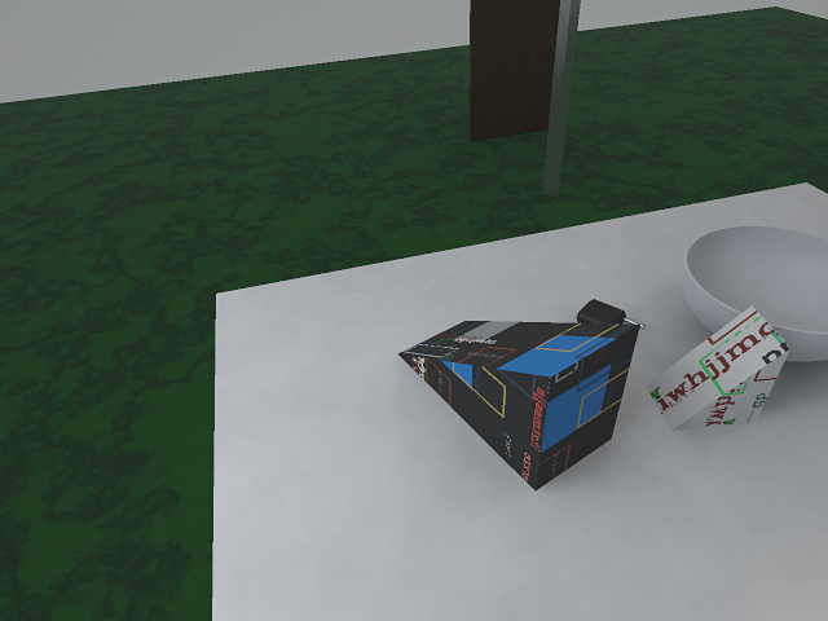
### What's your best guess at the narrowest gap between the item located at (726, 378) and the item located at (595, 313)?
~5 cm

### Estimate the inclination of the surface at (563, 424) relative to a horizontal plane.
~90°

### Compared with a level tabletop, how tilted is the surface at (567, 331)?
~32°

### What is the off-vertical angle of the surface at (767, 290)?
~53°

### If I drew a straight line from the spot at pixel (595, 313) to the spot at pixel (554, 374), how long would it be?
~20 cm

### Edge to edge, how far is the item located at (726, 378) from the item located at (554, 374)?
~4 cm

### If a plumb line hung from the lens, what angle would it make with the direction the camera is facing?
~52°

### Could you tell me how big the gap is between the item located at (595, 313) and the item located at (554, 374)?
~7 cm

